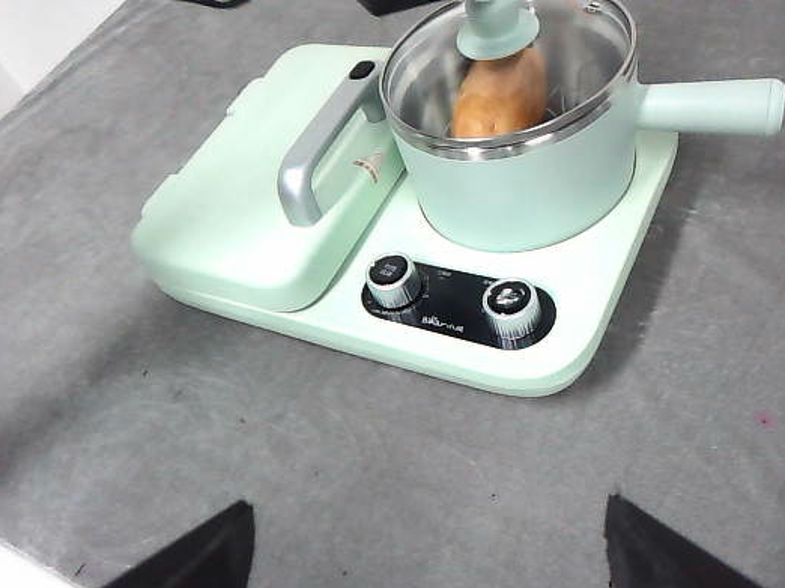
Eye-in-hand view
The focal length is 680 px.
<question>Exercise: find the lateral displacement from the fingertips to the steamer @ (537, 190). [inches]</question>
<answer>right: 2.5 inches</answer>
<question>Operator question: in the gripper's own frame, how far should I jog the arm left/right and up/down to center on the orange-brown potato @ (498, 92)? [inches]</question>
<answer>right: 1.7 inches, up: 2.9 inches</answer>
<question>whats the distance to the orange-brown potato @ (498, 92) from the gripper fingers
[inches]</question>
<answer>13.7 inches</answer>
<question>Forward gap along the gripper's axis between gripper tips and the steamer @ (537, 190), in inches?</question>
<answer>12.1 inches</answer>
